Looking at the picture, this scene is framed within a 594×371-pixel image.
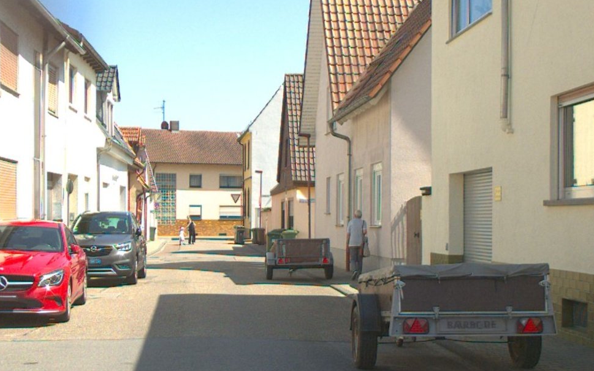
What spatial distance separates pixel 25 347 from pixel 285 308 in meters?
5.95

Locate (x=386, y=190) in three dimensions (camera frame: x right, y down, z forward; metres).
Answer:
(2.06, 0.12, 23.26)

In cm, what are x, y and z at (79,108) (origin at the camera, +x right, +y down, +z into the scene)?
(-707, -241, 3177)

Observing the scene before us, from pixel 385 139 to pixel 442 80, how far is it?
5.22 meters

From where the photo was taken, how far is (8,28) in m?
22.1

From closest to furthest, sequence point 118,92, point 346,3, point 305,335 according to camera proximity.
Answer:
point 305,335, point 346,3, point 118,92

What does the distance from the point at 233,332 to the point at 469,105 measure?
6039 millimetres

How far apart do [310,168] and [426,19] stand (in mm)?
13451

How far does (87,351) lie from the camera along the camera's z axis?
435 inches

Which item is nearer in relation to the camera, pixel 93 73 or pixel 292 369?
pixel 292 369

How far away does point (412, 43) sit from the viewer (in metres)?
22.2

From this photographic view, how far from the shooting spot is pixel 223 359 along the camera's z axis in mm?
10336

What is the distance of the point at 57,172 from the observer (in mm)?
27902

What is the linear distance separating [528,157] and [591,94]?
195 cm

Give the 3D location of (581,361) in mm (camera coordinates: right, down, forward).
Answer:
(2901, 1723, 10398)

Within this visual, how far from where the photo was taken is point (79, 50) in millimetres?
28100

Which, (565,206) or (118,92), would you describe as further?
(118,92)

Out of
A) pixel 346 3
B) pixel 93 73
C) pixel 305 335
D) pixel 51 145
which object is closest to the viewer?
pixel 305 335

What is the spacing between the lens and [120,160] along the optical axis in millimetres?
42439

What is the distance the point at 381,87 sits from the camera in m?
22.2

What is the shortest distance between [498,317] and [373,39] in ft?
69.4

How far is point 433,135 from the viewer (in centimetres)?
1882

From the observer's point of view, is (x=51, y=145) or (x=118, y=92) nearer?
(x=51, y=145)
